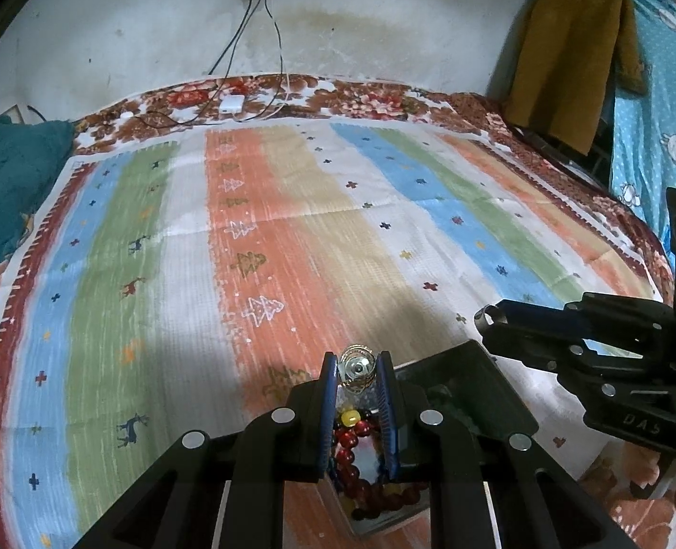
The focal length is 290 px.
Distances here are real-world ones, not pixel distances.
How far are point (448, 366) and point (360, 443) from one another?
9.1cm

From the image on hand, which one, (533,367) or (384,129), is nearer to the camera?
(533,367)

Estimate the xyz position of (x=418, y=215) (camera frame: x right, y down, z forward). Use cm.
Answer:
(12.4, -9.3, 43.5)

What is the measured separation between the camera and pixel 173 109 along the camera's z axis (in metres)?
0.679

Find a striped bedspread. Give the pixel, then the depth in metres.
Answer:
[303, 243], 0.355 metres

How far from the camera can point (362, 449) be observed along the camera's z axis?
18.9cm

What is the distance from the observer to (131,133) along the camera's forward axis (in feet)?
1.913

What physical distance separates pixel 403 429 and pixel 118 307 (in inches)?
12.18

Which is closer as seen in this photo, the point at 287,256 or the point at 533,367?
the point at 533,367

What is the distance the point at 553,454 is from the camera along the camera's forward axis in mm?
182

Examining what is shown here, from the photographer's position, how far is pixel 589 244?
50.2cm

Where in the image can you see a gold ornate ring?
(357, 367)

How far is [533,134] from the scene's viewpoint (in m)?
0.993

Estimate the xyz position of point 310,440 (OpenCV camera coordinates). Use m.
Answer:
(-0.008, 0.044, 0.069)

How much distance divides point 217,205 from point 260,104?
1.792 feet

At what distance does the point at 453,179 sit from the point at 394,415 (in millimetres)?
595

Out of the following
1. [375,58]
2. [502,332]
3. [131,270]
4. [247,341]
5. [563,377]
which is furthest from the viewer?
[375,58]

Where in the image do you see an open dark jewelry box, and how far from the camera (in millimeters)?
(465, 396), 211 millimeters

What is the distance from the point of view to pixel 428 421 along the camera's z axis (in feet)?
0.228

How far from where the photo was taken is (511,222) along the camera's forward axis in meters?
0.485
